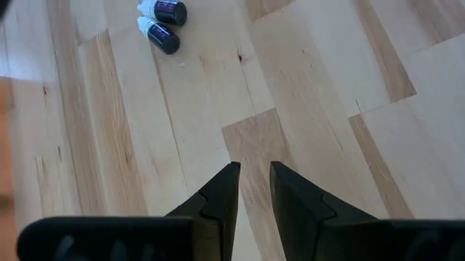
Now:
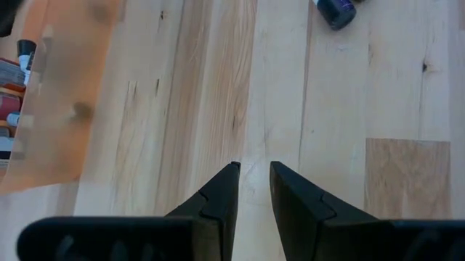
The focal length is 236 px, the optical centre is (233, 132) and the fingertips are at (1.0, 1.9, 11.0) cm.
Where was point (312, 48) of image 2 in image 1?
[162, 73]
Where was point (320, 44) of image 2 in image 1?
[166, 68]
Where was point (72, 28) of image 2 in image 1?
out of view
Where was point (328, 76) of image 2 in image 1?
[179, 91]
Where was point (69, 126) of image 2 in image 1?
out of view
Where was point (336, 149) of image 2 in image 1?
[204, 146]
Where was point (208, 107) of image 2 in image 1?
[103, 152]
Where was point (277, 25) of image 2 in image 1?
[131, 64]
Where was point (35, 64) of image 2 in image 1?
out of view
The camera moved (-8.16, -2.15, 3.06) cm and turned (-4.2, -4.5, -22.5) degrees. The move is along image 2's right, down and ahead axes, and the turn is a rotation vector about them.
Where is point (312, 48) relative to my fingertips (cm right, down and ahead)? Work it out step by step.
Match in image 1: (162, 73)
Lens distortion: small
With the camera's turn undone = (162, 73) rotated by (4.2, 4.5, 22.5) degrees = (211, 36)
Parallax in x = 211 - 312 = -101 px
Pixels from centre = 211 - 233 = -22 px
Depth = (focal length × move right - pixels from centre × move ahead) / parallax = (236 × (-8.16) - (-22) × 3.06) / (-101) = (-1925.76 - (-67.32)) / (-101) = -1858.44 / (-101) = 18.4 cm
Right of the camera = (x - centre x) × depth / focal length = (312 - 233) × 18.4 / 236 = 6.2 cm
Down from the camera = (y - centre y) × depth / focal length = (48 - 132) × 18.4 / 236 = -6.5 cm
From the fingertips = (right, down, depth) - fingertips = (6.2, -6.5, 18.4) - (1.0, 1.9, 11.0) = (5.2, -8.4, 7.4) cm
If I closed now, would that point be between the fingertips? no
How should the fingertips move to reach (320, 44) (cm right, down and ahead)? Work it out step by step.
Match in image 1: (166, 68)
Lens distortion: small
With the camera's turn undone = (166, 68) rotated by (4.2, 4.5, 22.5) degrees = (217, 33)
Parallax in x = 217 - 320 = -103 px
Pixels from centre = 217 - 233 = -16 px
Depth = (focal length × move right - pixels from centre × move ahead) / parallax = (236 × (-8.16) - (-16) × 3.06) / (-103) = (-1925.76 - (-48.96)) / (-103) = -1876.8 / (-103) = 18.2 cm
Right of the camera = (x - centre x) × depth / focal length = (320 - 233) × 18.2 / 236 = 6.7 cm
Down from the camera = (y - centre y) × depth / focal length = (44 - 132) × 18.2 / 236 = -6.8 cm
From the fingertips = (right, down, depth) - fingertips = (6.7, -6.8, 18.2) - (1.0, 1.9, 11.0) = (5.7, -8.7, 7.2) cm
If I closed now, would that point be between the fingertips? no
